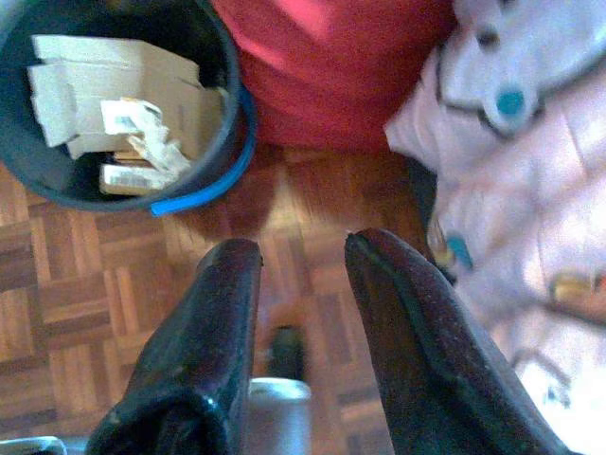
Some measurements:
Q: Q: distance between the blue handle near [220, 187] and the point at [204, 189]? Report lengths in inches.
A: 1.1 in
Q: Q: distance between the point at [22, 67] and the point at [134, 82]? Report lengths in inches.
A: 5.1 in
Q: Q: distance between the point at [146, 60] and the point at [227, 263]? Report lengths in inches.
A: 21.9 in
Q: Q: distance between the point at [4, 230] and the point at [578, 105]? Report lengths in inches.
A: 35.3 in
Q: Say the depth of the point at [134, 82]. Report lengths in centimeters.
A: 54.1 cm
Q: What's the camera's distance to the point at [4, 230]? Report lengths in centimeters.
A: 72.8 cm
